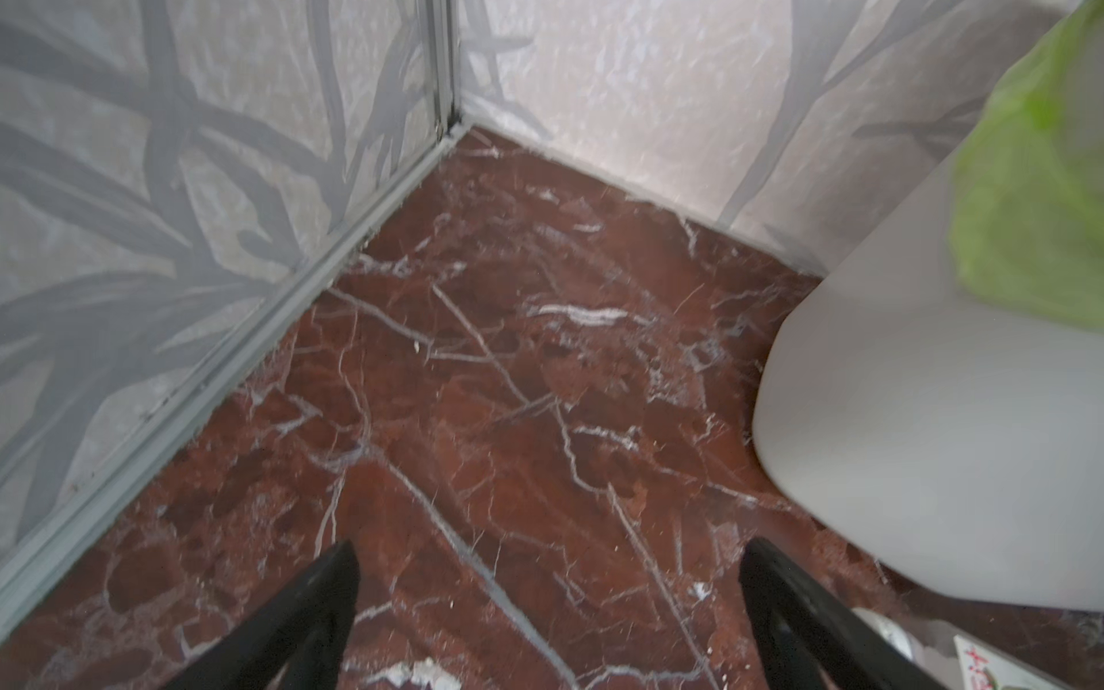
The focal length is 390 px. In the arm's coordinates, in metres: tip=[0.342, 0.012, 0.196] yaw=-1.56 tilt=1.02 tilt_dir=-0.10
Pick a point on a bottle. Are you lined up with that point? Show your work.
Bottle: pixel (945, 650)
Going straight down, the gripper lands at: (491, 585)
Offset right in the image: about 0.283 m
Offset up in the image: about -0.035 m
Image right, in the arm's axes = (cos(yaw), sin(yaw)) = (cos(-1.56), sin(-1.56)) = (0.011, -1.000)
Image up, in the arm's axes = (-sin(yaw), cos(yaw)) = (1.000, 0.011)
Move = offset right * image right + offset up * image up = 0.283 * (0.011, -1.000) + (-0.035) * (1.000, 0.011) = (-0.032, -0.283) m
New position = tip + move = (0.342, 0.012) + (-0.032, -0.283) = (0.310, -0.271) m
Distance to move = sqrt((-0.032)^2 + (-0.283)^2) = 0.285 m
Lined up (within 0.02 m)? 0.285 >= 0.02, so no
